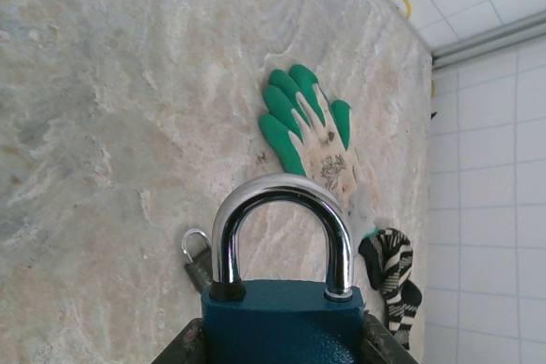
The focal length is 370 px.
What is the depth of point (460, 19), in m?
0.636
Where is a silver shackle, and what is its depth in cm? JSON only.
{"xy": [278, 187], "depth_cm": 7.6}
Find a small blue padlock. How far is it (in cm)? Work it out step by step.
Pixel: (283, 338)
Opposite edges: (202, 304), (363, 304)
Span in the image = 363 - 202 = 161 px
Real span ≈ 3.6 cm
Depth = focal length * real span / span in the image = 370 * 3.6 / 161 = 8.3 cm
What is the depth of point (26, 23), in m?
0.219
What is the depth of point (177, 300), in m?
0.279
